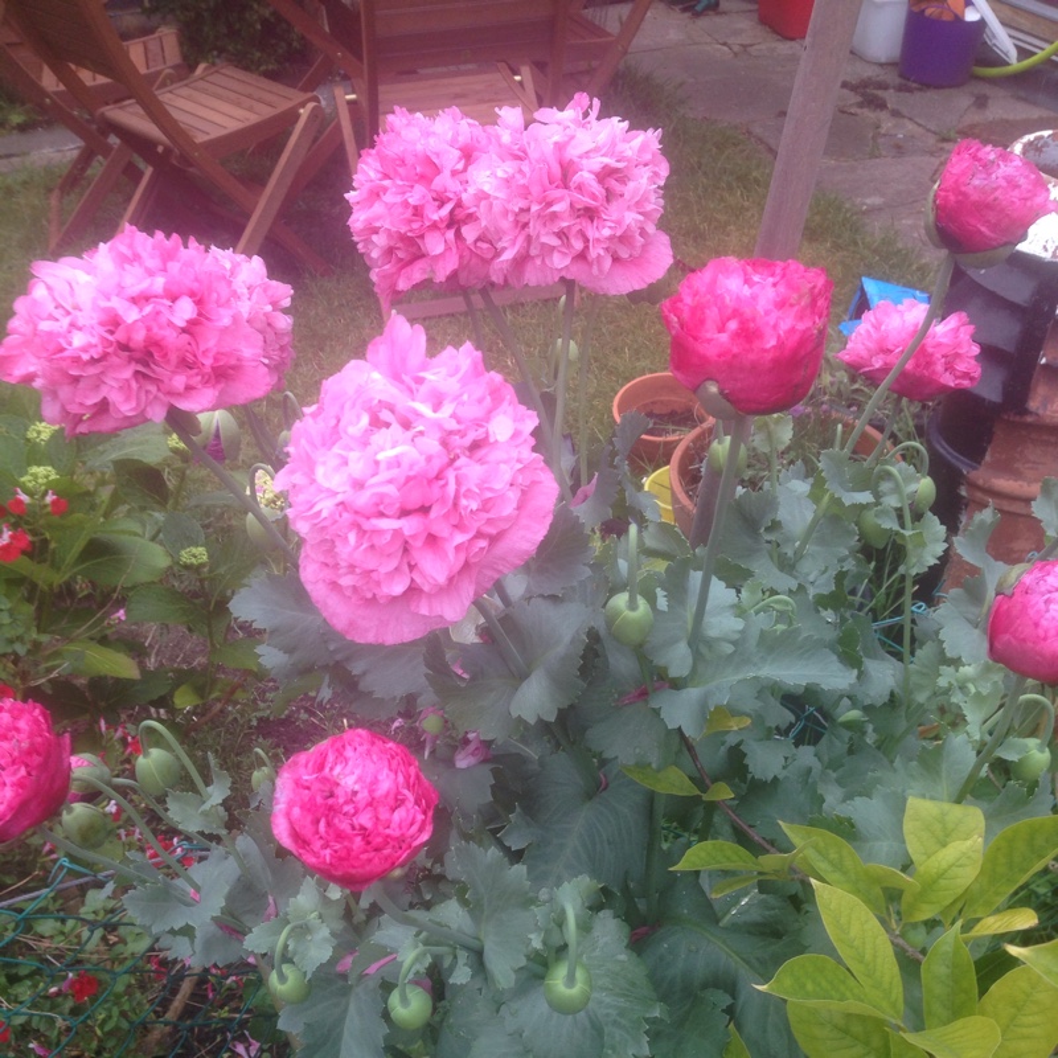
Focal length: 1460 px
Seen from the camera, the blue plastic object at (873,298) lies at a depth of 1.525 meters.
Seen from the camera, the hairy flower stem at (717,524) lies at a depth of 0.687 meters.
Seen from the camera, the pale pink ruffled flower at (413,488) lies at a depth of 0.605 meters.
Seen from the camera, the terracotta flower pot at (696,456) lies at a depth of 1.373 meters.
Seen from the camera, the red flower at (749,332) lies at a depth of 0.629 meters.
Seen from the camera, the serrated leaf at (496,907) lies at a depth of 0.703 meters.
